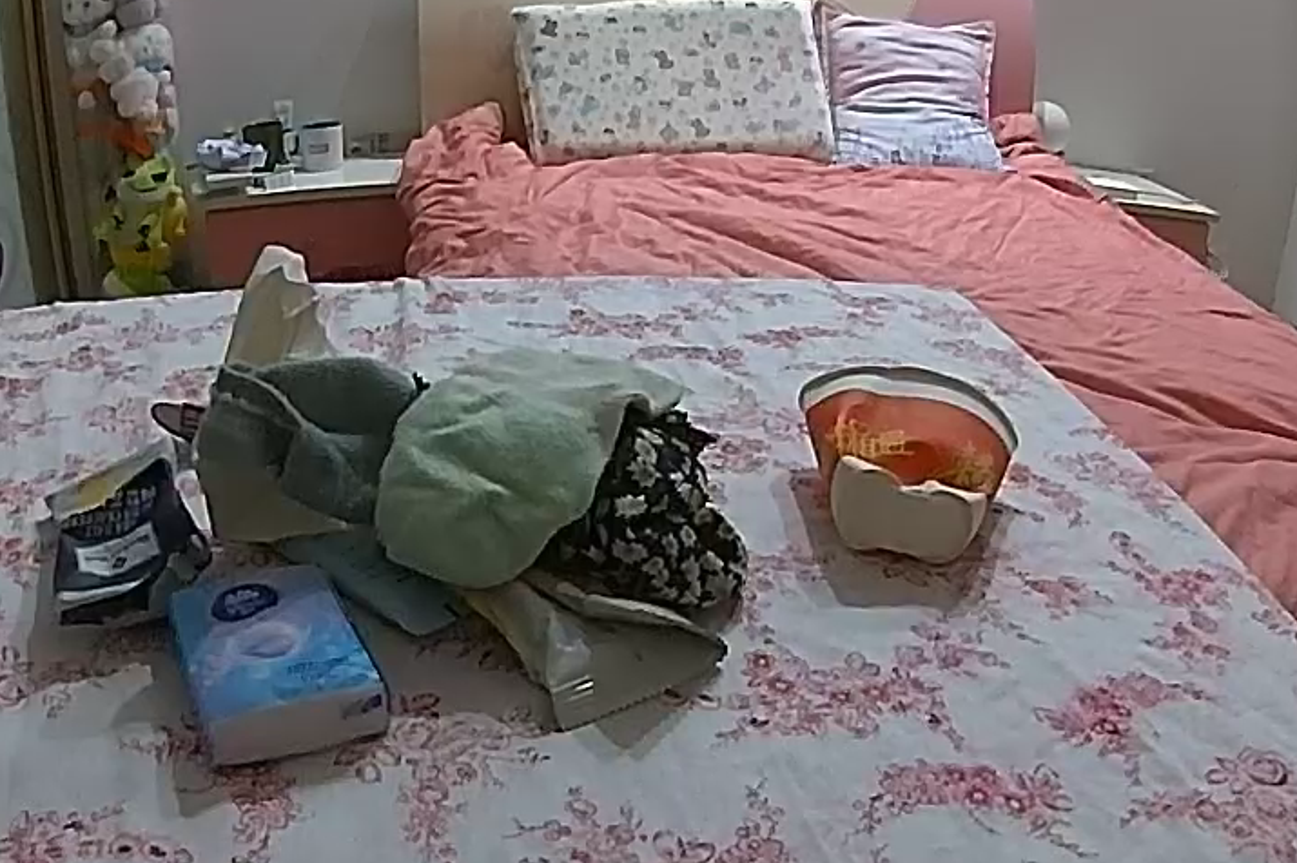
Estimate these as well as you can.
(1) choose one, left or right: which side of the blue tissue pack is the grey-green towel cloth at (497, 459) on in the picture?
1. left
2. right
Solution: 2
(2) Please say whether the blue tissue pack is too wide for gripper fingers that open to 9 centimeters.
1. Yes
2. No
Solution: 2
(3) To get the blue tissue pack to the grey-green towel cloth at (497, 459), which way does it have to go in the frame: down or up?
1. down
2. up
Solution: 2
